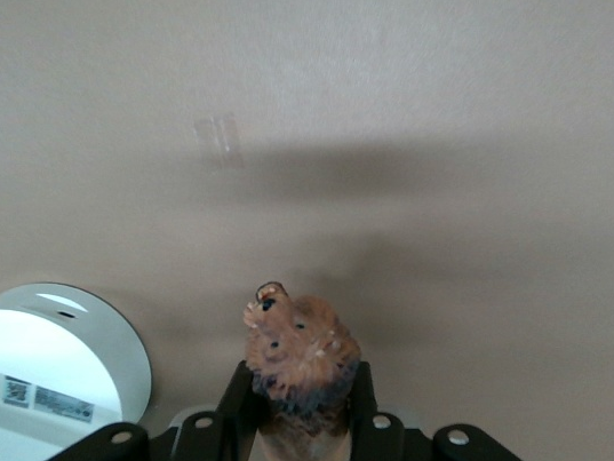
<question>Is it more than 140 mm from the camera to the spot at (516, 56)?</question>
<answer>Yes</answer>
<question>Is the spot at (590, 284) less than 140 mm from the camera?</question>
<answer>No</answer>
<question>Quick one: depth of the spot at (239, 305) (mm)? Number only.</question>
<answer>265</answer>
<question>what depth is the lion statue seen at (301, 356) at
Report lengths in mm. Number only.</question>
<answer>140</answer>
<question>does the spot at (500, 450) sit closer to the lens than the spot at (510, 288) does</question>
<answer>Yes</answer>
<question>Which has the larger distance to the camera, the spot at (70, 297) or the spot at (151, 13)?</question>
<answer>spot at (70, 297)</answer>
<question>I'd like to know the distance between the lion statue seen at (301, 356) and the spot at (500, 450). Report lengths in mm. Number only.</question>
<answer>61</answer>
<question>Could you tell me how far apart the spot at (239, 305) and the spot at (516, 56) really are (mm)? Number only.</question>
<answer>202</answer>
